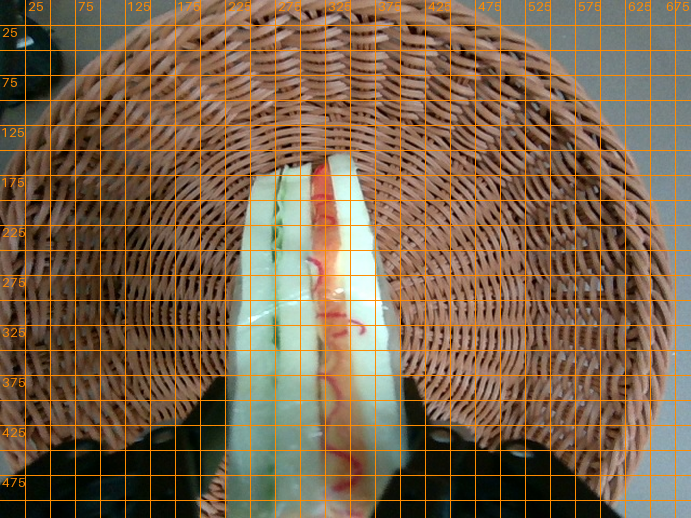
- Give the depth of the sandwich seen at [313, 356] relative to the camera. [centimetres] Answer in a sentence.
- Its depth is about 13.2 centimetres.
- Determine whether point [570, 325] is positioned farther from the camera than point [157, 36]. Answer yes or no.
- Yes
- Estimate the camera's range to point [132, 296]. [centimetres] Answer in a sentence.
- Its depth is about 21.4 centimetres.
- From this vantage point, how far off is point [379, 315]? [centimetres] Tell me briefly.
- 14.3 centimetres, roughly.
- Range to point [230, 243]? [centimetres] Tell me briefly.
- Depth: 21.0 centimetres.
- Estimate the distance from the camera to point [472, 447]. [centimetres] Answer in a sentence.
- Its depth is about 11.2 centimetres.
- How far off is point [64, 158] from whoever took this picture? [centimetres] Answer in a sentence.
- Point [64, 158] sits about 17.1 centimetres away.
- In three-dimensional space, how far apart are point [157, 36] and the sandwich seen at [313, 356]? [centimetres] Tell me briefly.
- Approximately 13.7 centimetres.
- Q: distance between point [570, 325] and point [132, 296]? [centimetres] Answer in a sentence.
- I'd say 21.9 centimetres.
